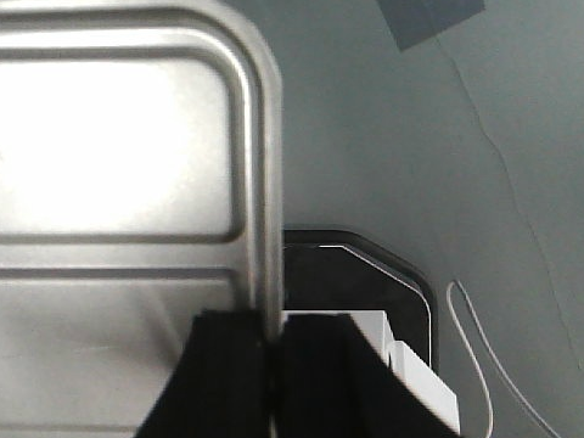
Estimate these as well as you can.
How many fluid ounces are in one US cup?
8 fluid ounces
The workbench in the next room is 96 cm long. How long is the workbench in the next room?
96 cm
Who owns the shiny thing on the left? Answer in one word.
Unknown
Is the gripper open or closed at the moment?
Can't tell, it's too blurry
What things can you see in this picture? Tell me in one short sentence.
There is a silver metal tray, a black shape with white box-like parts, a pale cable, a dark grey patch and a blurry dark shape at the bottom.
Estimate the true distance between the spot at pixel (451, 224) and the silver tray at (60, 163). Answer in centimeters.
91.1
